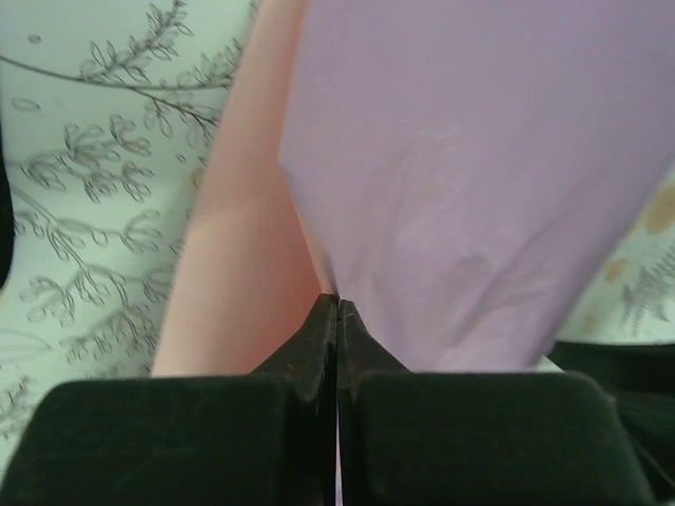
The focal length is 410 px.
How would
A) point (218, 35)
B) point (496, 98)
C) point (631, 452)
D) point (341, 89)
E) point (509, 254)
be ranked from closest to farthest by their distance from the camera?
point (631, 452)
point (218, 35)
point (341, 89)
point (496, 98)
point (509, 254)

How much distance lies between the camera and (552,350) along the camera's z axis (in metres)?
0.292

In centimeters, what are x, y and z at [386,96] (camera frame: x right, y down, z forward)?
(2.2, -6.6, 17.4)

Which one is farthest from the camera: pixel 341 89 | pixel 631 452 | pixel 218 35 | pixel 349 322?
pixel 341 89

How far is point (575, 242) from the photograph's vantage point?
0.255 metres

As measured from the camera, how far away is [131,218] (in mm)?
153

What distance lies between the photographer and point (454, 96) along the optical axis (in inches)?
7.43

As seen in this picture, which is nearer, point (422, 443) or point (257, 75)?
point (422, 443)

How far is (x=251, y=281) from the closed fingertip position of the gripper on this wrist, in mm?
48

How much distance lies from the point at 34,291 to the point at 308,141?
11.7 cm

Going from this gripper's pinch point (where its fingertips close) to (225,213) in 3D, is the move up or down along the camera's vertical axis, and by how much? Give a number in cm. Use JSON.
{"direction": "up", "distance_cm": 3.5}

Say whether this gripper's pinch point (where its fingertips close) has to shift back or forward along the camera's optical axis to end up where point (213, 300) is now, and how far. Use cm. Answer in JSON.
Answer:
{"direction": "forward", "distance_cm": 2.7}

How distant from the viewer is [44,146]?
0.439 feet

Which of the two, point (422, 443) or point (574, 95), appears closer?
point (422, 443)

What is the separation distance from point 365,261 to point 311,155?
0.193 feet

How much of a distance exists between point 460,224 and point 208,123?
13.3cm

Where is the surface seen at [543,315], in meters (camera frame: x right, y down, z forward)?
(0.135, 0.040, 0.265)

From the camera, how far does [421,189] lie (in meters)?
0.198

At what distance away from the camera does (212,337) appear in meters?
0.182

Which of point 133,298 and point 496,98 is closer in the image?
point 133,298

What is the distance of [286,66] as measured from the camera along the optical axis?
154 millimetres

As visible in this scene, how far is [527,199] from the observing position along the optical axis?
22.9 centimetres

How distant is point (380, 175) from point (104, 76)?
4.38 inches

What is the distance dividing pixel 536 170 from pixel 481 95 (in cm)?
5.9

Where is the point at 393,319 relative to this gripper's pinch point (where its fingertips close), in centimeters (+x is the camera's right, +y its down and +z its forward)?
(3.1, 1.6, 7.1)

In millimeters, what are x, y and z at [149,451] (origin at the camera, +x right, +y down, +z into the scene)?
(-14, 15, 30)

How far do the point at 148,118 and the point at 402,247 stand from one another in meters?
0.124
